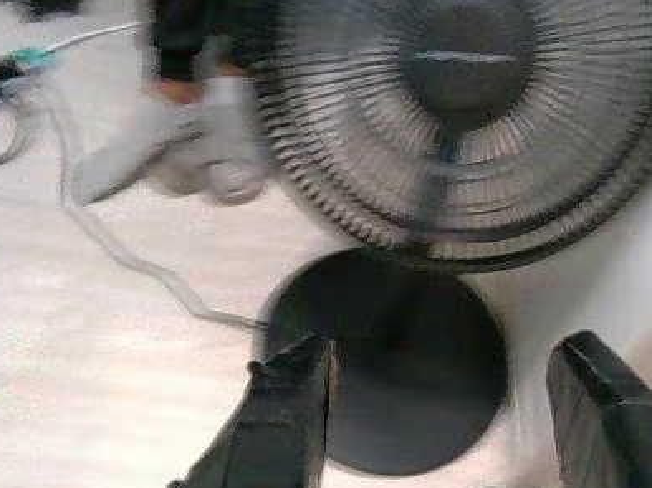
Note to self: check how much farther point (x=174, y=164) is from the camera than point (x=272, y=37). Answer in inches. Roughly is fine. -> 21
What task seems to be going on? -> Possibly moving the gripper toward a fan
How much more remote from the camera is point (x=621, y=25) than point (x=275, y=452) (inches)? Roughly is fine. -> 15
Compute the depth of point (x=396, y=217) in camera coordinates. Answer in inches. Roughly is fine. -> 21
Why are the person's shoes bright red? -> The shoes aren't red; they look light grey or white.
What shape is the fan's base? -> The fan's base is round, like a flat disc.
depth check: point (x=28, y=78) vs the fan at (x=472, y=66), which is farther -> point (x=28, y=78)
